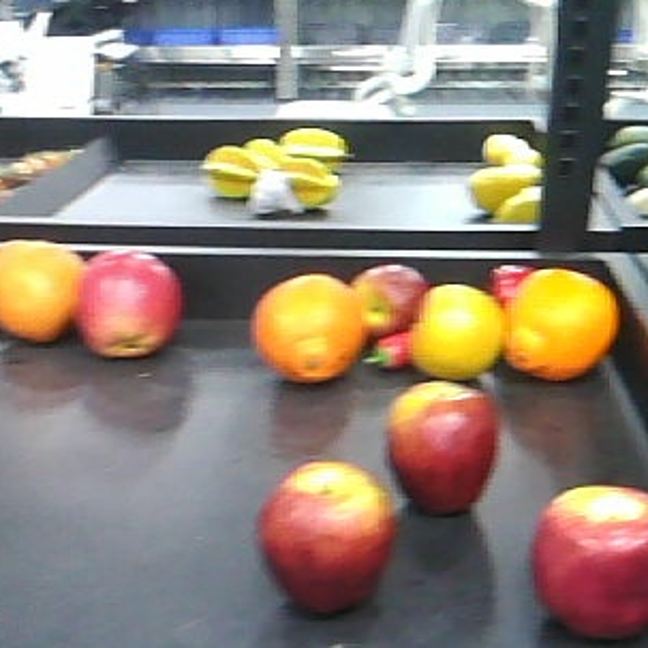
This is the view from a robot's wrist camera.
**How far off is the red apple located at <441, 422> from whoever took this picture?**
About 0.664 metres.

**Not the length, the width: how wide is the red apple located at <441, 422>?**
Around 0.070 metres, I'd say.

